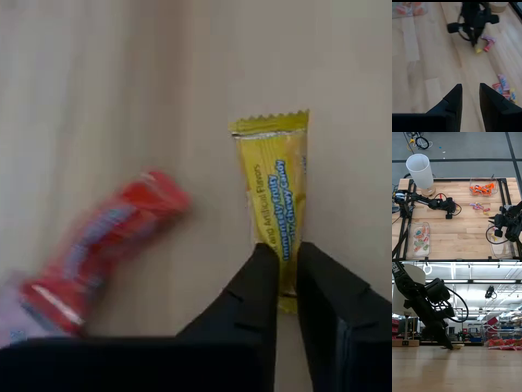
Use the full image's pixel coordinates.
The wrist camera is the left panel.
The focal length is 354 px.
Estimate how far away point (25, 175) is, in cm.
13.4
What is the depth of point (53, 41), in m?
0.15
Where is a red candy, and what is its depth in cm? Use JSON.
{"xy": [83, 267], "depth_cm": 11.0}
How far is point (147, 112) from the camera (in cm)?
13.1
